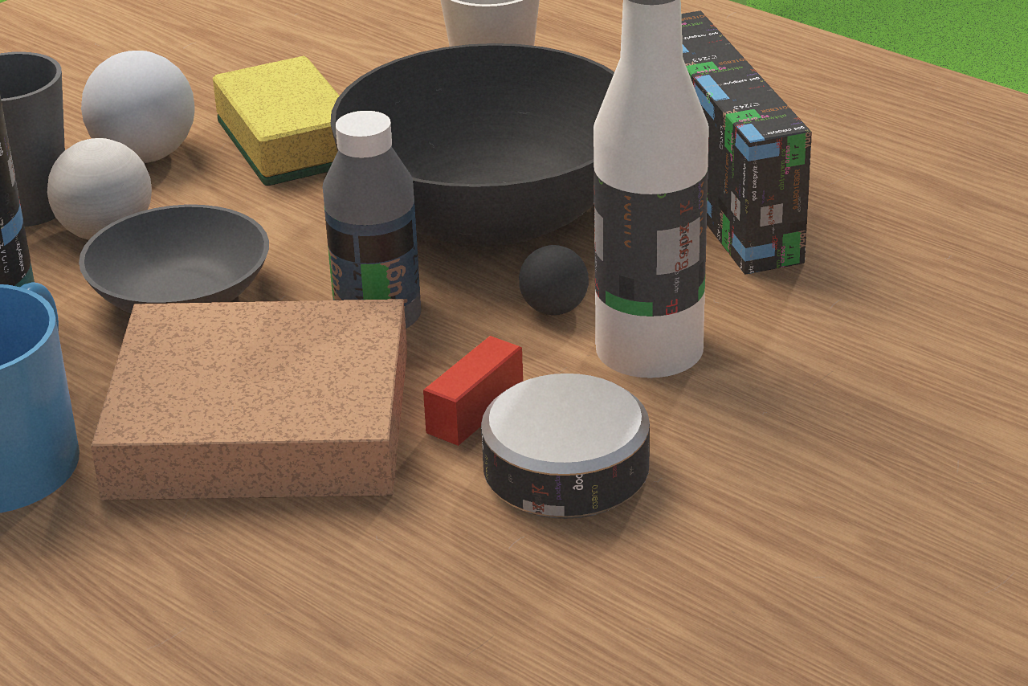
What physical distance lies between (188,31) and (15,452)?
56.1 centimetres

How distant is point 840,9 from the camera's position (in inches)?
120.23

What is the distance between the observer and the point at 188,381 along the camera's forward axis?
43.07 inches

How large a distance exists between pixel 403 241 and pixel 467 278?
0.083 meters

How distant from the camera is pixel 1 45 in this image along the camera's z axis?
1524 mm

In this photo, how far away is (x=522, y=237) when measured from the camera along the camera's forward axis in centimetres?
123.5

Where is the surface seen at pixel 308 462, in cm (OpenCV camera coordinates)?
(-10.3, 6.0, 105.4)

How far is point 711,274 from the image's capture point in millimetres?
1233

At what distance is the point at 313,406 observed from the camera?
1.071 meters

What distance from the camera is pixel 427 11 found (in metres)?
1.551

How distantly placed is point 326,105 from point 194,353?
29.0 centimetres

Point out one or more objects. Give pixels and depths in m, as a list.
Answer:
- ball (97, 185): 1.245 m
- block (471, 389): 1.092 m

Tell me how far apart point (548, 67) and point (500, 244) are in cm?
14.9

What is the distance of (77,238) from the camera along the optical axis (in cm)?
129.0

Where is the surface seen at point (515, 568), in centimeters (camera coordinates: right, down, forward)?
(0.1, 10.9, 101.5)

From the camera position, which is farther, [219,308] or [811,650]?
[219,308]
